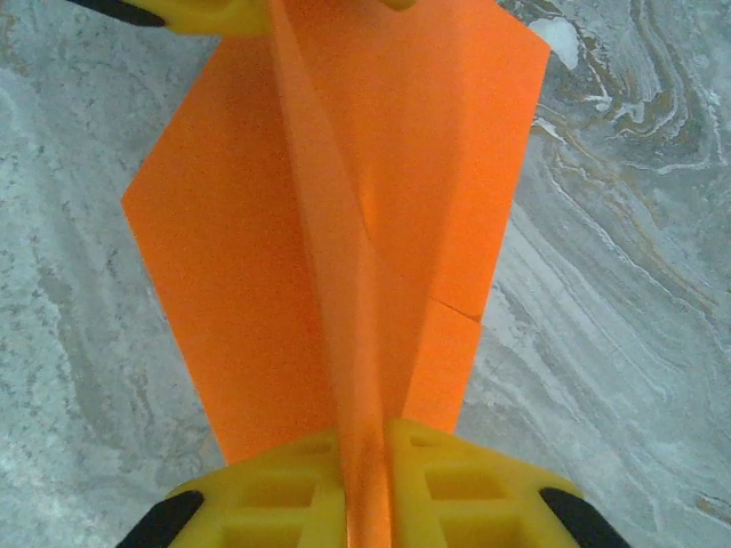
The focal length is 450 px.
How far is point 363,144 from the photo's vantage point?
121mm

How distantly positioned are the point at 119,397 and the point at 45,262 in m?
0.039

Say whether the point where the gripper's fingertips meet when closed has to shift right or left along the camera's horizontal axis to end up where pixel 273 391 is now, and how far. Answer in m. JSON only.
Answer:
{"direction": "left", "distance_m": 0.023}

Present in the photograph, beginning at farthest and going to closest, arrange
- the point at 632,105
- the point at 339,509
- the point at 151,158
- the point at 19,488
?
the point at 632,105 → the point at 151,158 → the point at 19,488 → the point at 339,509

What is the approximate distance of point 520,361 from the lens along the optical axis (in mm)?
115

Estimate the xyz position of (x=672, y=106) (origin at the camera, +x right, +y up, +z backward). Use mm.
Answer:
(102, 56, -147)

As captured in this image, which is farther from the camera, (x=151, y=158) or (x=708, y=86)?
(x=708, y=86)

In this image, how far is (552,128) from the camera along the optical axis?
138 mm

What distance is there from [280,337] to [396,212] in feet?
0.142

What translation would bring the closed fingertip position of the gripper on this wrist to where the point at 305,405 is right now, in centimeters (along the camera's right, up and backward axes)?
(-1.6, 0.4, -1.2)

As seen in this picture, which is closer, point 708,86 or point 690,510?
point 690,510

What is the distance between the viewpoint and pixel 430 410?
0.104m

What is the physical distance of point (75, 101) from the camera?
0.400 ft

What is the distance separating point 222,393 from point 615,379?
0.327 feet

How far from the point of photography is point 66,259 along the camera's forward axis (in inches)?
4.28

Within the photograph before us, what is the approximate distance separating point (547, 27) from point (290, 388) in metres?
0.144

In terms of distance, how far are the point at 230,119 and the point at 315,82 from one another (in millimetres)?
27

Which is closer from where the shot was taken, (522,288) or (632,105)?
(522,288)

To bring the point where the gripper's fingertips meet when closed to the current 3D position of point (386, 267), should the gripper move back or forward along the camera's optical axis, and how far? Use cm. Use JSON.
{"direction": "forward", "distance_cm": 1.8}

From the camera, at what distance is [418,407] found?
4.03 inches

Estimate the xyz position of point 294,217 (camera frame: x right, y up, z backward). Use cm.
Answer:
(-1.9, 1.5, -11.8)

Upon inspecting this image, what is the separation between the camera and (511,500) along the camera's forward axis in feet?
0.201

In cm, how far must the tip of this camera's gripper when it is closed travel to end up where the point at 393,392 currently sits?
1.3

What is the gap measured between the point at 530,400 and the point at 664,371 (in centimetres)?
3.9

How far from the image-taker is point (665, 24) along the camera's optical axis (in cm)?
15.8

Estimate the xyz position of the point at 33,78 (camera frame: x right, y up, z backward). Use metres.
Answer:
(-0.092, 0.054, -0.122)

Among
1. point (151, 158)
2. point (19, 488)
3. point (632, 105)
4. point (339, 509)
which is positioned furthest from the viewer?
point (632, 105)
